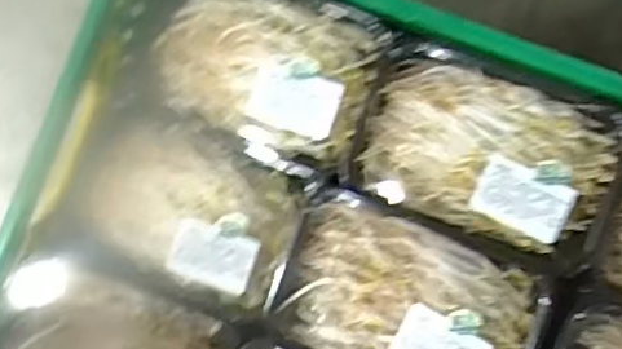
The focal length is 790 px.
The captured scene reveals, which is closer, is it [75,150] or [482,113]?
[482,113]

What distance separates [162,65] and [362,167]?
0.17 m

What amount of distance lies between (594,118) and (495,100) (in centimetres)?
6.9

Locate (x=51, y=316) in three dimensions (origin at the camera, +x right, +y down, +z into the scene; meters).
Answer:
(-0.192, 0.105, 0.595)

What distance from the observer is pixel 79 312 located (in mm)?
590

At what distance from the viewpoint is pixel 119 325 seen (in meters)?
0.59

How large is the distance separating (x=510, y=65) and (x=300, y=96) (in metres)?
0.16

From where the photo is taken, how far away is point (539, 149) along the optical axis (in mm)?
540

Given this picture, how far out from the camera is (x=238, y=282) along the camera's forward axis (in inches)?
22.67

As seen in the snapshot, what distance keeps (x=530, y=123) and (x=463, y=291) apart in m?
0.13

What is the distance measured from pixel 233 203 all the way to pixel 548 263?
0.762 feet

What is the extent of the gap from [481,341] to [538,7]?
589 millimetres

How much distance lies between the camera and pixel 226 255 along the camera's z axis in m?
0.58

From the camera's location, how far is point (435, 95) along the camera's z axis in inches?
22.02

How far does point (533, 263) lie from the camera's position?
54.9 centimetres

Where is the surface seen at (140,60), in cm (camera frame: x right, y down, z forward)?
(-12.7, -8.5, 59.5)

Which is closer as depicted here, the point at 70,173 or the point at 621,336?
the point at 621,336

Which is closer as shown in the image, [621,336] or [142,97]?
[621,336]

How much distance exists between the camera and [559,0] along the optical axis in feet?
3.21

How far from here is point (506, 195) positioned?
1.766 feet

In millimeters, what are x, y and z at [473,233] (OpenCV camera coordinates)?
(115, 42, 555)
